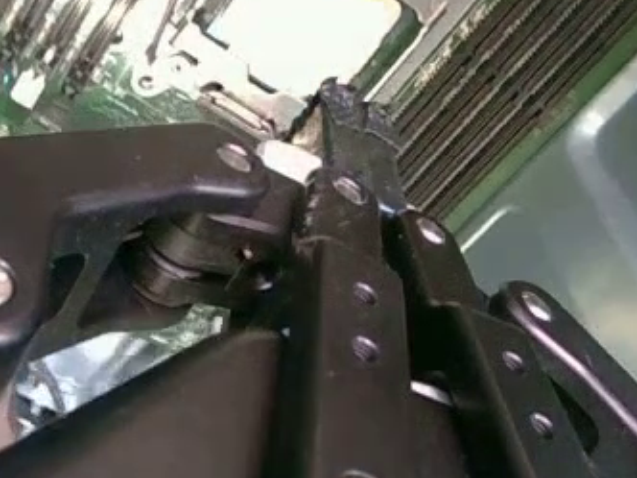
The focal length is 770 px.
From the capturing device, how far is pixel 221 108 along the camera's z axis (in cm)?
23.5

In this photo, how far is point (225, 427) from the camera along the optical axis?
0.07 meters

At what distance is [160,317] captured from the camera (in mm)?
108

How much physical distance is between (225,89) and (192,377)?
0.546 ft

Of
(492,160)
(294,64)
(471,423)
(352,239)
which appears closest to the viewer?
(471,423)

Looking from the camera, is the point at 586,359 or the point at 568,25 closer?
the point at 586,359

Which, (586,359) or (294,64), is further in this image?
(294,64)

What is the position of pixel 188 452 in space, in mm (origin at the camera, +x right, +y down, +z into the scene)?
(-12, 19, 69)

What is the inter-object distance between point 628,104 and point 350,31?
9.1cm

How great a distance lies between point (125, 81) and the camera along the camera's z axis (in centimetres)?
23.5

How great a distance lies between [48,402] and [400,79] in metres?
0.21

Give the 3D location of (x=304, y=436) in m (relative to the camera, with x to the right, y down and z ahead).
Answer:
(-0.001, 0.017, 0.069)

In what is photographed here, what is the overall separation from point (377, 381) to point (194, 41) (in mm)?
164

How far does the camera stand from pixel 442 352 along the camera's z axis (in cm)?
10.0

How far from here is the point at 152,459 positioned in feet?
0.22

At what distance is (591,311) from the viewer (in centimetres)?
20.6

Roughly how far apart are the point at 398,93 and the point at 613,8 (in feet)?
0.22

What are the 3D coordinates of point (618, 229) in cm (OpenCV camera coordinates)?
(8.3, -0.3, 21.3)

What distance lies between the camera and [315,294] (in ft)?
0.29

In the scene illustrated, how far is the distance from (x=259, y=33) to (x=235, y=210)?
0.12 meters

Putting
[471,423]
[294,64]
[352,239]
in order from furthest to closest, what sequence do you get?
[294,64]
[352,239]
[471,423]

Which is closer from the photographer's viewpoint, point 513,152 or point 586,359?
point 586,359

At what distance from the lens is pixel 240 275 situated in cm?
11.4
